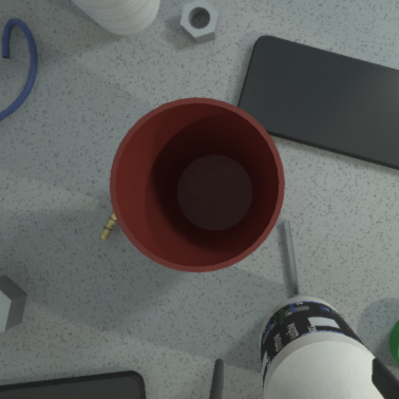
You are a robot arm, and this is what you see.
Q1. Could you estimate how far the driver bit is from the fingertips of the gripper?
A1. 15.9 centimetres

Q2. What advance is still needed to bring the fingertips level with the phone at (342, 103)?
A2. 15.4 centimetres

Q3. Can you tell how far the cup at (196, 185) is from the camera?
A3. 29.6 centimetres

Q4. What about the bottle, within 3 centimetres of the jaw tips? True or false?
A4. false

